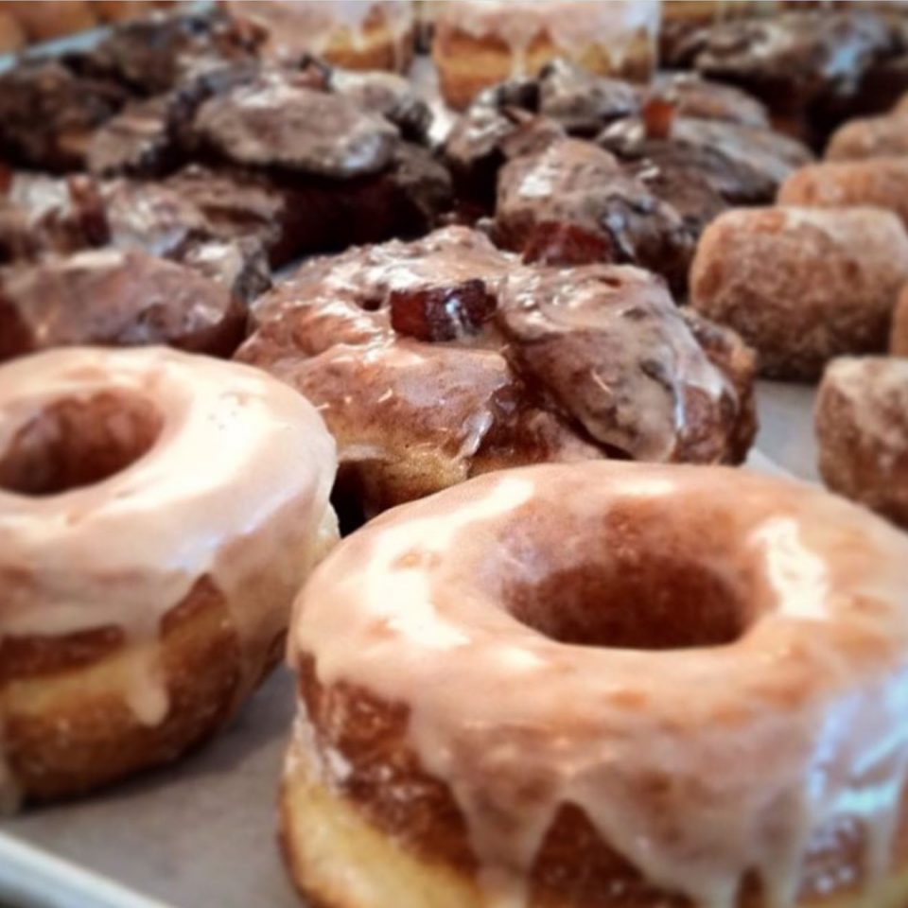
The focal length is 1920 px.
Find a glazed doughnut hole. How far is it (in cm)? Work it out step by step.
Location: (631, 591)
Opposite edges: (504, 584), (750, 599)
Apparent size = √((750 − 504)² + (599 − 584)²) = 246 px
Actual size ≈ 3.9 cm
Distance = focal length × actual size / apparent size = 1920 × 3.9 / 246 = 30.4 cm
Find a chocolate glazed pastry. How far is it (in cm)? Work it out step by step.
Location: (495, 363)
Opposite edges: (245, 344), (748, 390)
Apparent size = √((748 − 245)² + (390 − 344)²) = 505 px
Actual size ≈ 9.7 cm
Distance = focal length × actual size / apparent size = 1920 × 9.7 / 505 = 36.9 cm
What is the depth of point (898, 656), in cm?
26.7
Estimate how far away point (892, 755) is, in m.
0.264
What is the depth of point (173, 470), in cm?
31.2
